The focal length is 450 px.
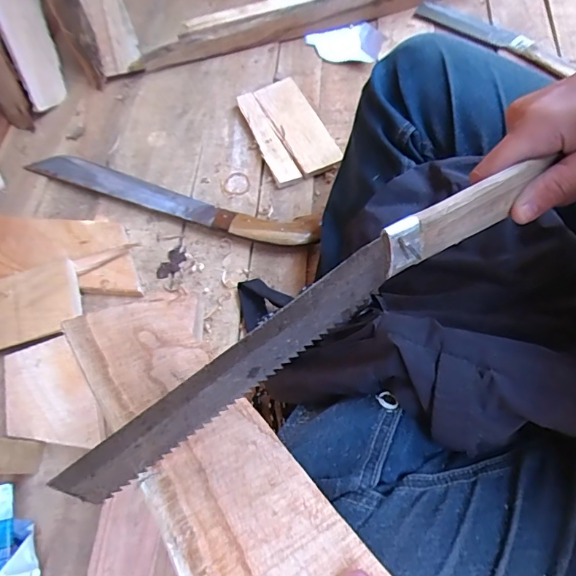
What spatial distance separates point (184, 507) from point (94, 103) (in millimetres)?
693

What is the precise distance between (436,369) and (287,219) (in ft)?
1.205

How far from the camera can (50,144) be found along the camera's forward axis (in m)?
0.669

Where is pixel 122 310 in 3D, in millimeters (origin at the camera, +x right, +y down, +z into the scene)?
(-118, 16, 319)

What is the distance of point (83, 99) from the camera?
71.7 cm

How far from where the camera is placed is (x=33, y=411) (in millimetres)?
467

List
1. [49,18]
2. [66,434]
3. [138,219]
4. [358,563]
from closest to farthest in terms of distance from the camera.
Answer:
[358,563] < [66,434] < [138,219] < [49,18]

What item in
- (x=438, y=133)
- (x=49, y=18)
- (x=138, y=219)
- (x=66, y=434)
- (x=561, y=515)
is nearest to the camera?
(x=561, y=515)

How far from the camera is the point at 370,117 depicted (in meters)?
0.428

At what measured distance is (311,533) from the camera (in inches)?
8.35

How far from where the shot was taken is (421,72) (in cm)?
40.7

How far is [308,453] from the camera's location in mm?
255

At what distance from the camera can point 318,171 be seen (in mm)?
606

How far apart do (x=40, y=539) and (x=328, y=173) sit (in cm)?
52.6

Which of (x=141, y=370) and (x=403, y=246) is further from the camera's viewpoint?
(x=141, y=370)

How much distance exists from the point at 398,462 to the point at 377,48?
2.221 feet

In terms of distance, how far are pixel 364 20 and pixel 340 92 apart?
16.7cm

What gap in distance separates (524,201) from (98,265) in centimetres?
46.7

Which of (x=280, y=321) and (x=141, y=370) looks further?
(x=141, y=370)

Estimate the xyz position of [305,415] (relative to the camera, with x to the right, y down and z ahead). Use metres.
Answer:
(0.013, 0.092, 0.322)

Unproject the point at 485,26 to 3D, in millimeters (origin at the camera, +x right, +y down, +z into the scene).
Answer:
(324, -428, 730)

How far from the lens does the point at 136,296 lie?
53.5 centimetres

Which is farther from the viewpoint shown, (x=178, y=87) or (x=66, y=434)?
(x=178, y=87)
